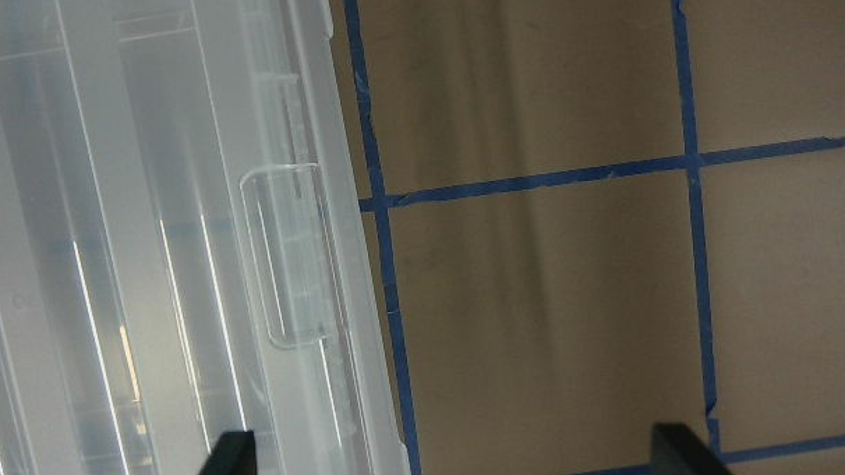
Question: Aligning with the blue tape grid at (692, 163). Lateral correction? Vertical correction, in centimeters? Reply in plain English.
Answer: The lateral and vertical move bringing the gripper in line with the blue tape grid at (692, 163) is 20.7 cm right and 5.5 cm up.

Question: How far is the blue tape grid at (692, 163) in front of your fingers, counting only the gripper's forward direction, in centimeters? Reply in plain English.
Answer: The approach-axis offset between the TCP and the blue tape grid at (692, 163) is 33.9 cm.

